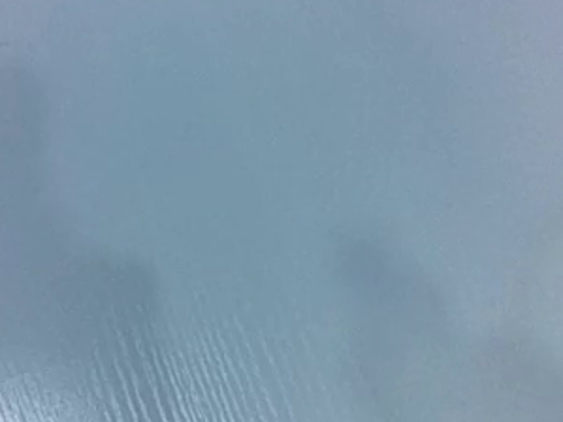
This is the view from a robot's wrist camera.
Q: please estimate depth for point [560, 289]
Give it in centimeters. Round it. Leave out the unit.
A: 31
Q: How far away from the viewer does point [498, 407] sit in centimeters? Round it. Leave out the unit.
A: 27
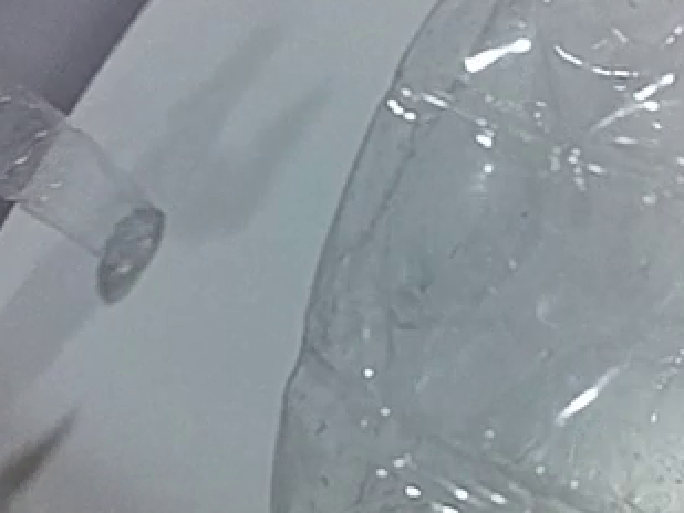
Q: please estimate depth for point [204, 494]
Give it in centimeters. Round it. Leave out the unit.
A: 39
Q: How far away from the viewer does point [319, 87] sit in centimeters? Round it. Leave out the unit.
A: 51
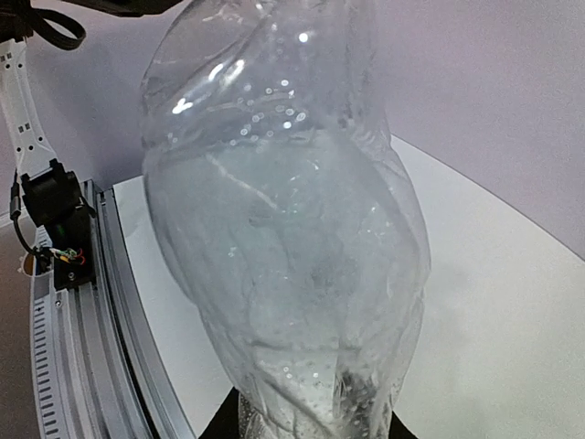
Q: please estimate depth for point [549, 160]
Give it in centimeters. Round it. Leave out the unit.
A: 45
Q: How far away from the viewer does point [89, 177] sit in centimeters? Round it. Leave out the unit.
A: 60
